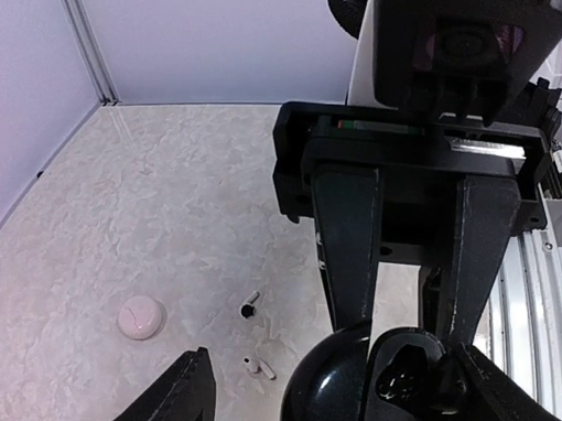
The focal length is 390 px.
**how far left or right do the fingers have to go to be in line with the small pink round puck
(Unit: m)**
left 0.189 metres

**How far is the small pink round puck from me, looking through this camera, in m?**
~0.352 metres

